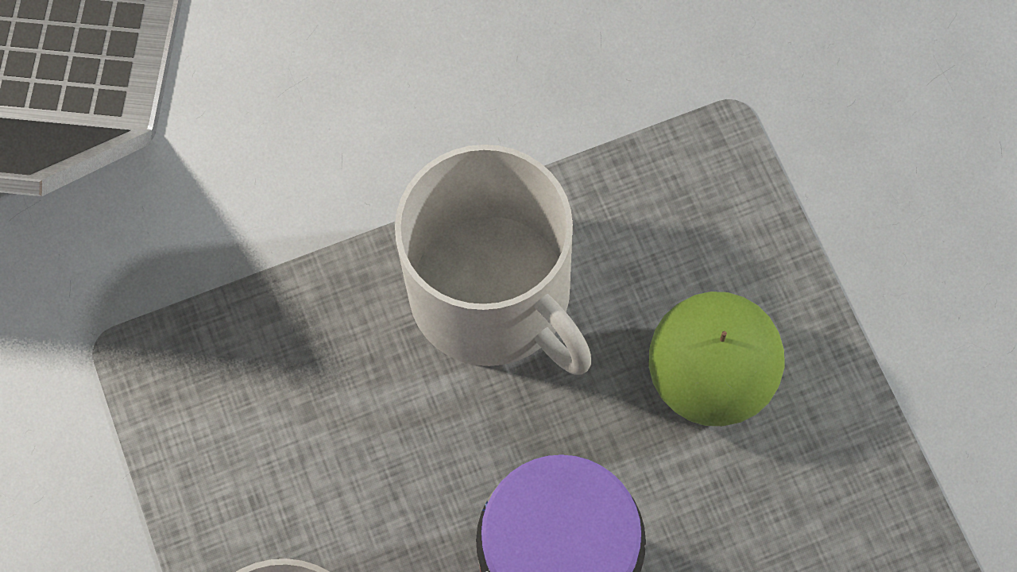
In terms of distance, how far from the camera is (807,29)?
100.8 centimetres

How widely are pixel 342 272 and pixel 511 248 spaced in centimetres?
9.5

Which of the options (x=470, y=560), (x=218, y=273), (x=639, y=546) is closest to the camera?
(x=639, y=546)

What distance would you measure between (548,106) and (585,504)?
0.297 meters

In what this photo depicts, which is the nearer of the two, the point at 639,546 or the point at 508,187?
the point at 639,546

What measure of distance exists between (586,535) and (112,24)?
442mm

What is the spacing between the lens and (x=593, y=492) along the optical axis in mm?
779

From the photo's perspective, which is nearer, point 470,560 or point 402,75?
point 470,560

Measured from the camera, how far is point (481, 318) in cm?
86.3

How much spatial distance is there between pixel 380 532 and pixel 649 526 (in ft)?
0.468

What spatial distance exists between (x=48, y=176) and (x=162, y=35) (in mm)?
213

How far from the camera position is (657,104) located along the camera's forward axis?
39.09 inches

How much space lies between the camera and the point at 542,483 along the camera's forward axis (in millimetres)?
781

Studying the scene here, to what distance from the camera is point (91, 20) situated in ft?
3.294

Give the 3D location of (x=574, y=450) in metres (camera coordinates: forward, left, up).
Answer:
(0.922, -0.036, -0.088)

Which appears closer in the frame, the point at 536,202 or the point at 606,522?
the point at 606,522

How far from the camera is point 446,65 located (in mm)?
1004

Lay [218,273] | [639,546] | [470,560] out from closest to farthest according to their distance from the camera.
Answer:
[639,546] → [470,560] → [218,273]

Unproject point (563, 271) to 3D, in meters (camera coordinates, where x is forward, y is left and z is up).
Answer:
(0.872, -0.028, 0.007)

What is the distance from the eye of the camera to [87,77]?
3.252ft

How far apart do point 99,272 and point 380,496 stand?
0.207 metres

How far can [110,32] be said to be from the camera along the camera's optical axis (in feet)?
3.284

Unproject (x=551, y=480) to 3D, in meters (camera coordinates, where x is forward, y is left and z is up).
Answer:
(0.781, -0.019, -0.089)
